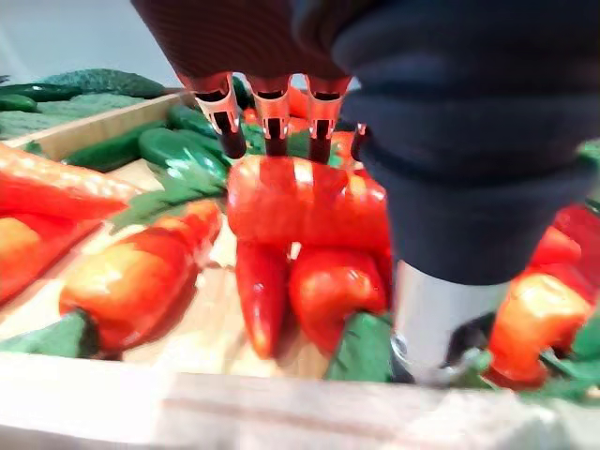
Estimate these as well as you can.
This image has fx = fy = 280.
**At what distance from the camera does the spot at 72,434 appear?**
Close to 59 mm.

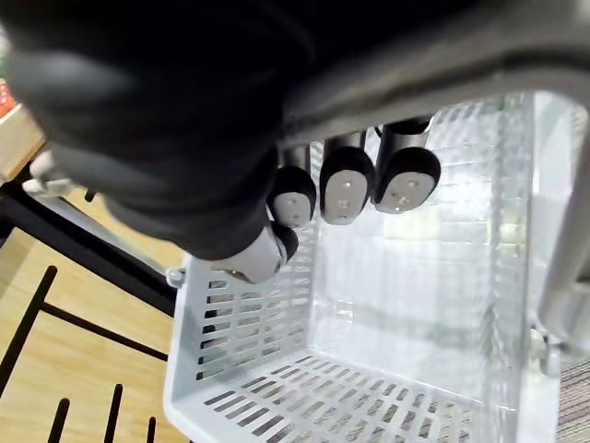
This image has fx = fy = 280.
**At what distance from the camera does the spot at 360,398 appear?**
Close to 254 mm.

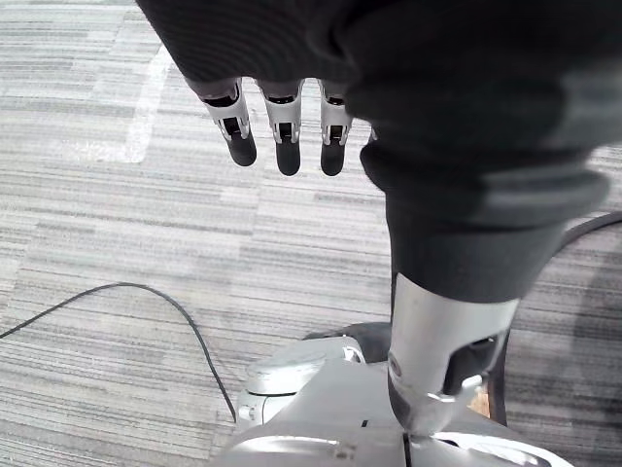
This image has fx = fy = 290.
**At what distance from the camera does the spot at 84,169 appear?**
Close to 596 mm.

